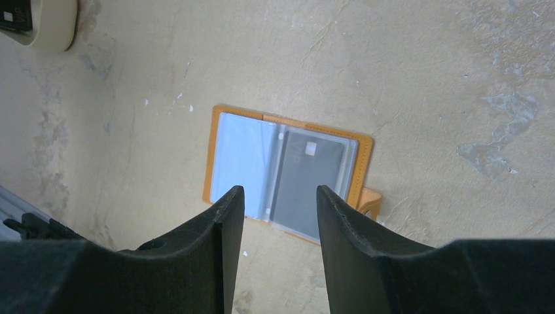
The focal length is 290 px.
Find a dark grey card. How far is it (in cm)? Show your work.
Location: (313, 154)
Opposite edges: (293, 229), (316, 136)
Size in the image = sqrt((316 - 293)**2 + (229 - 136)**2) = 96 px
Physical size ~ 8.9 cm
Distance from the camera = focal length * physical size / size in the image = 290 * 8.9 / 96 = 26.9 cm
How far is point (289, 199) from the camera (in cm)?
26.4
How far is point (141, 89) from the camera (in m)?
0.34
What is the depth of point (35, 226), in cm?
46.6
